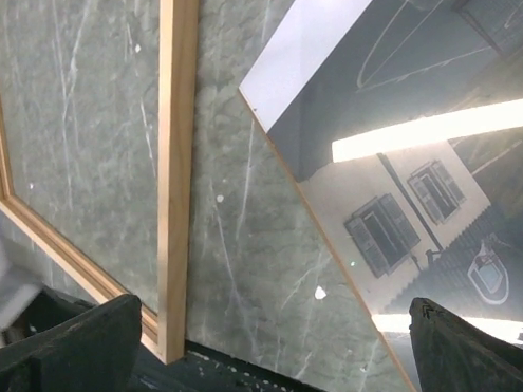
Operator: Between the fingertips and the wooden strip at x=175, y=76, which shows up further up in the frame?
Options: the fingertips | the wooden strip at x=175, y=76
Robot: the wooden strip at x=175, y=76
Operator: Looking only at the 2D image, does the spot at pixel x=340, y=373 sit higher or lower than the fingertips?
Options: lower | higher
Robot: lower
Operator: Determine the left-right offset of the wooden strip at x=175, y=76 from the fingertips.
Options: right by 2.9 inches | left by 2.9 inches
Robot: left by 2.9 inches
